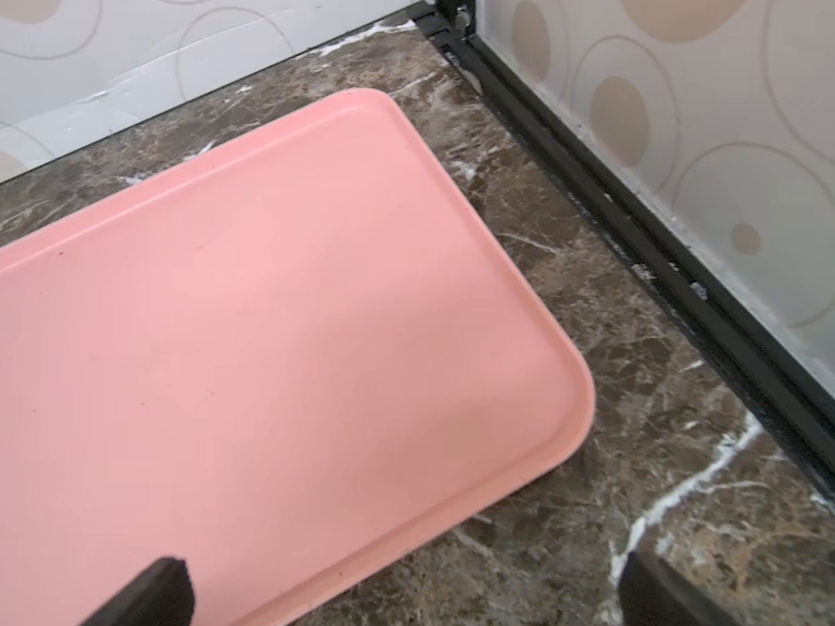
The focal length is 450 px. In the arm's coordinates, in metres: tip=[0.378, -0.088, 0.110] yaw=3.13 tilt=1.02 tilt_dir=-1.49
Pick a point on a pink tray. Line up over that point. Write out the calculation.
Pink tray: at (257, 369)
Going straight down, the gripper lands at: (440, 594)
Gap right in the picture: about -0.090 m
Gap up in the picture: about 0.097 m
Picture right, in the arm's axes = (cos(yaw), sin(yaw)) = (cos(3.13), sin(3.13)) = (-1.000, 0.012)
Picture up, in the arm's axes = (-sin(yaw), cos(yaw)) = (-0.012, -1.000)
Move = gap right * picture right + gap up * picture up = -0.090 * (-1.000, 0.012) + 0.097 * (-0.012, -1.000) = (0.089, -0.098) m
New position = tip + move = (0.378, -0.088) + (0.089, -0.098) = (0.467, -0.186) m
Length of the move = sqrt(0.089^2 + (-0.098)^2) = 0.132 m
Lined up already (within 0.02 m)? 0.132 >= 0.02, so no
